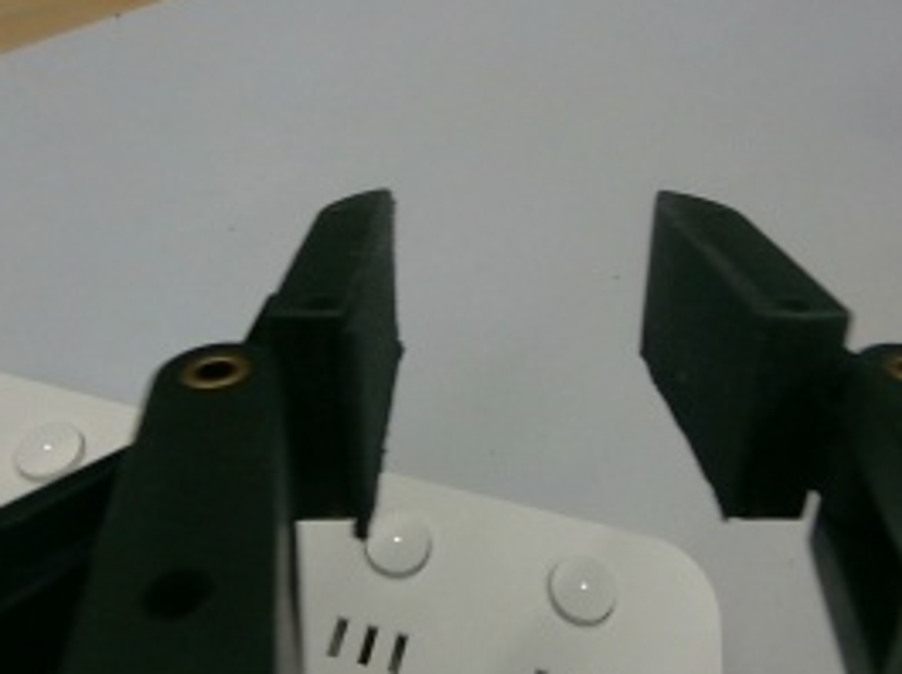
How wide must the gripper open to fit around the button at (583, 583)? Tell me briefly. 1.5 cm wide.
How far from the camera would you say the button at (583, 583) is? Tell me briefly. It's 16.2 cm away.
